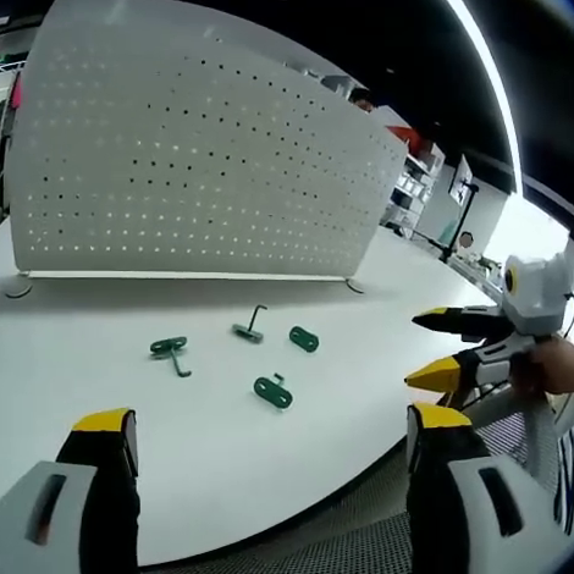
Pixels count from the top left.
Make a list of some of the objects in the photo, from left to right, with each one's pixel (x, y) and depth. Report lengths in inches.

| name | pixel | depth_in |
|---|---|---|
| white perforated pegboard | [154, 145] | 11.0 |
| green pegboard hook | [165, 348] | 10.5 |
| green pegboard hook | [248, 334] | 13.4 |
| green pegboard hook | [268, 390] | 10.3 |
| green pegboard hook | [299, 336] | 14.2 |
| computer monitor | [459, 189] | 63.2 |

